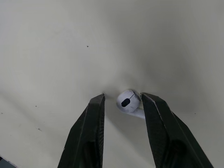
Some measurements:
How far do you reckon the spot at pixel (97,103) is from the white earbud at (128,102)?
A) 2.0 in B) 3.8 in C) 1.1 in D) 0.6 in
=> C)
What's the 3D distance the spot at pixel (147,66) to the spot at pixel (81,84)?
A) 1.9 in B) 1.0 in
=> A)
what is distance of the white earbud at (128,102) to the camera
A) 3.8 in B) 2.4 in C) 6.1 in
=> A)
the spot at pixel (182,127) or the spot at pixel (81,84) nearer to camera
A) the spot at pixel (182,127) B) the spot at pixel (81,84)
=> A)
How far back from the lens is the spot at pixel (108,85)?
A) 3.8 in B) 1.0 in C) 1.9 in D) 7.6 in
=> A)
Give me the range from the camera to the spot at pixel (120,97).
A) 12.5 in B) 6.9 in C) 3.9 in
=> C)
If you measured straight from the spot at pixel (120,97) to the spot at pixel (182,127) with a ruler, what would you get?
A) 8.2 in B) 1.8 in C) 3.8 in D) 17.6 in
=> B)
